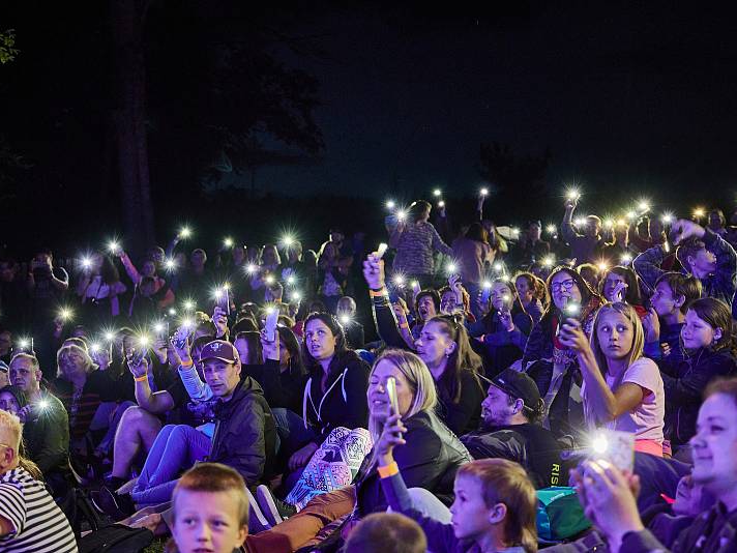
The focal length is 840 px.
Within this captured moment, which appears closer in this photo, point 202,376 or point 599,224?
point 202,376

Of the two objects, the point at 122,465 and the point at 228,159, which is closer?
the point at 122,465

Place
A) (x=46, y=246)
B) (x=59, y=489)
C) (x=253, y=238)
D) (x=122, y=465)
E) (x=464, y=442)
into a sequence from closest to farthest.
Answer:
(x=464, y=442), (x=59, y=489), (x=122, y=465), (x=46, y=246), (x=253, y=238)

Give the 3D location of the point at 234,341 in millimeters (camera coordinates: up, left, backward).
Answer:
(-598, 1239, -7736)

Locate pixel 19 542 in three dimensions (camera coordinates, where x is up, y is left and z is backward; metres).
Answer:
(-1.15, 1.51, -3.61)

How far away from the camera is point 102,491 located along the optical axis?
256 inches

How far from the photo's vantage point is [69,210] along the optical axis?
1951 cm

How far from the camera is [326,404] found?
6334 millimetres

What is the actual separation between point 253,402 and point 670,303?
3.11 metres

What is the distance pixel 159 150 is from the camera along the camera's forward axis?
20069 millimetres

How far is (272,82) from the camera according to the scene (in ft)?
65.1

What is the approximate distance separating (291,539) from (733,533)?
9.54ft

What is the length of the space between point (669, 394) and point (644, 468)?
1.42 m

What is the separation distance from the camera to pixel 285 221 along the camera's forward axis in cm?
2563

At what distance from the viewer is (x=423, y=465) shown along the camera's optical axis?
13.8 feet

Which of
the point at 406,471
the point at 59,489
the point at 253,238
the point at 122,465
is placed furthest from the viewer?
the point at 253,238

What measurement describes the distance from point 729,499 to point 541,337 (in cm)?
447

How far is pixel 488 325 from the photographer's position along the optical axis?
28.2 ft

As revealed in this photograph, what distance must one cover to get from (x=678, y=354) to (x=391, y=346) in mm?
2097

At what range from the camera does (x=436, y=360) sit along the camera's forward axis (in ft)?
19.1

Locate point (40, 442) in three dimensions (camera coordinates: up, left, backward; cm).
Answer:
(-121, 239, -610)

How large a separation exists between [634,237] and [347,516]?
7.89 meters
